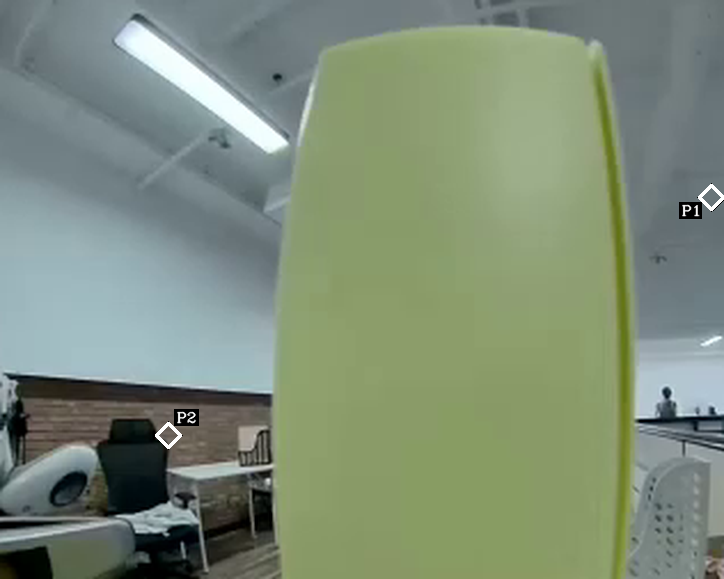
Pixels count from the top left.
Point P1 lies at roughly 2.64 m from the camera.
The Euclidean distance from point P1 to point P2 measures 5.84 m.
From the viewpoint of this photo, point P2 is 2.80 m away.
